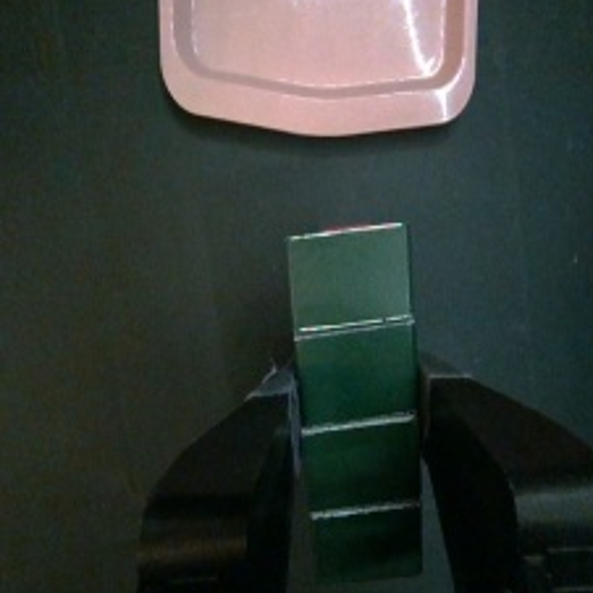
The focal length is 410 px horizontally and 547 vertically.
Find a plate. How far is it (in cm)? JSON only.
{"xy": [321, 56], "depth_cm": 19.9}
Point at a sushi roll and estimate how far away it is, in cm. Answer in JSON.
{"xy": [350, 282], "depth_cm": 10.7}
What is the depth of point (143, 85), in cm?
19.3
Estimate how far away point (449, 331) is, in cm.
20.8
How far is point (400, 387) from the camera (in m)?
0.11
